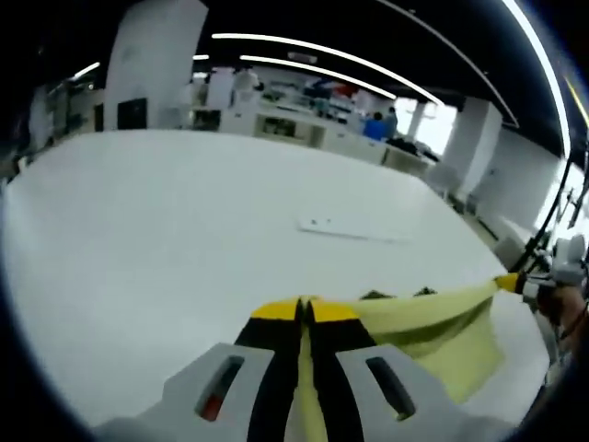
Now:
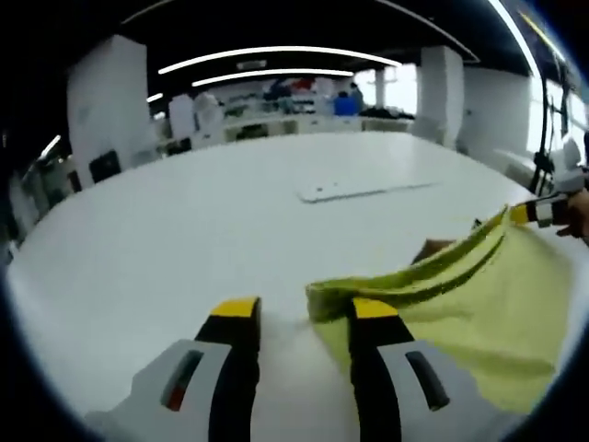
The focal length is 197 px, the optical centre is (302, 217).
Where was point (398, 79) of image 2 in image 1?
[436, 117]
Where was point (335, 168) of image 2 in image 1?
[336, 203]
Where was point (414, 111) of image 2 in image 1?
[440, 153]
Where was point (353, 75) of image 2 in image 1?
[396, 99]
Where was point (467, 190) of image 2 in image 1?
[443, 258]
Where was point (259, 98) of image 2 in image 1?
[298, 91]
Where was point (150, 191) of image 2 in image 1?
[175, 166]
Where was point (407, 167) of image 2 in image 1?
[399, 219]
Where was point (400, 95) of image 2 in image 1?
[433, 133]
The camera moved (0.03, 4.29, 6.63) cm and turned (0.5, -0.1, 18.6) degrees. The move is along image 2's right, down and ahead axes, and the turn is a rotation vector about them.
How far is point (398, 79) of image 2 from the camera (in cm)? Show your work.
Match in image 1: (436, 117)
Lens distortion: too large to triangulate
Depth ~ 380.3 cm
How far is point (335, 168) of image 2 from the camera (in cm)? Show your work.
Match in image 1: (336, 203)
Lens distortion: small
Corrected for the turn = (336, 203) rotated by (-0.5, 0.1, -18.6) degrees = (330, 195)
Disparity in y = 195 - 168 = 27 px
Pixels from centre = 195 - 217 = -22 px
Depth = (focal length * move down - pixels from centre * move ahead) / disparity = (197 * 4.29 - (-22) * 6.63) / 27 = (845.13 - (-145.86)) / 27 = 990.99 / 27 = 36.7 cm
